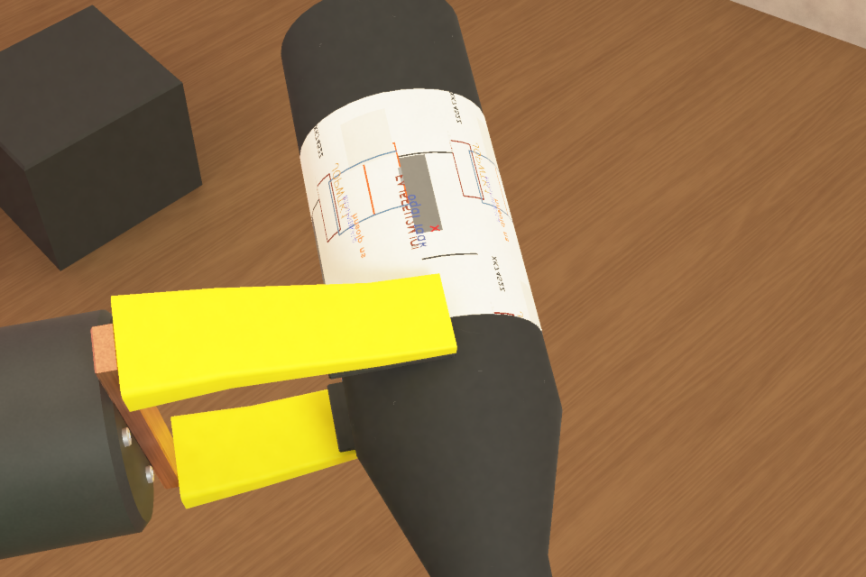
From the lens, the spot at pixel 389,518 is about 5.3 feet away.
Of the two, the spot at pixel 637,401 and the spot at pixel 434,83, the farther is the spot at pixel 637,401.
Ranking the spot at pixel 113,502 and the spot at pixel 378,505 by depth, the farther comes out as the spot at pixel 378,505.
The Euclidean distance from the spot at pixel 389,518 to the spot at pixel 772,405 measures 1.9 feet.
The range from the camera to the spot at pixel 334,39 is 1.2 feet.
The distance between the lens and the spot at pixel 772,405 is 5.7 feet.
The distance separating the spot at pixel 637,401 and the spot at pixel 334,39 is roughly 4.7 feet.
The straight-line distance between the spot at pixel 113,502 and the spot at pixel 378,505 is 4.4 feet.
